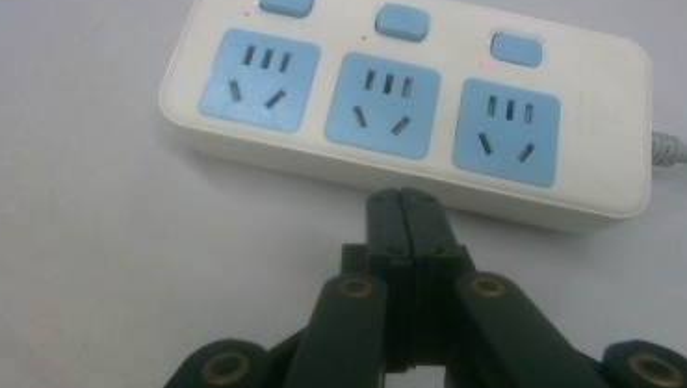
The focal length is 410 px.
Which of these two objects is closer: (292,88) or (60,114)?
(292,88)

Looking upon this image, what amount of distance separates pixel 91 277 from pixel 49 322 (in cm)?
1.9

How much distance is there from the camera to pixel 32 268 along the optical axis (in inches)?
5.87

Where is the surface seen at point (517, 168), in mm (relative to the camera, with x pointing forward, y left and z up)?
(128, -57, 8)

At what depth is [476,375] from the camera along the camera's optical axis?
63 mm

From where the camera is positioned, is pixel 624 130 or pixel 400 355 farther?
pixel 624 130

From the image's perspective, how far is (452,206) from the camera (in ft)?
0.490

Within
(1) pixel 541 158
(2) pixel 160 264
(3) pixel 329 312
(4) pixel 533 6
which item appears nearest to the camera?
(3) pixel 329 312

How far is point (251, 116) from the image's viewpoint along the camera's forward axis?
0.133 m

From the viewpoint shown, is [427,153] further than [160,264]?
No

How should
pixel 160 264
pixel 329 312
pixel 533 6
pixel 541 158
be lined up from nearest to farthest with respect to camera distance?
pixel 329 312
pixel 541 158
pixel 160 264
pixel 533 6

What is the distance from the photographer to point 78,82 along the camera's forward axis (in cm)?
16.9

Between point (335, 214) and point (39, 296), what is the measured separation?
0.108m

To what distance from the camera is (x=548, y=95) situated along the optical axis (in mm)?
136

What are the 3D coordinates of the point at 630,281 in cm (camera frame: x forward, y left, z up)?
(14.9, -11.0, -3.4)

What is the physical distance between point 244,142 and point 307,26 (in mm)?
47

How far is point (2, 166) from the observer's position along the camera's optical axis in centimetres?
15.9

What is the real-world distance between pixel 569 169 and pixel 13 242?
19.6 cm

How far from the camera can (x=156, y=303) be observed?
146mm

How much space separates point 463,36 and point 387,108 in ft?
0.133

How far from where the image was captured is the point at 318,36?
14.1 centimetres

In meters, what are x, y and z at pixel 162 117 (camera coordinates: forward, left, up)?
(0.165, 0.072, 0.030)
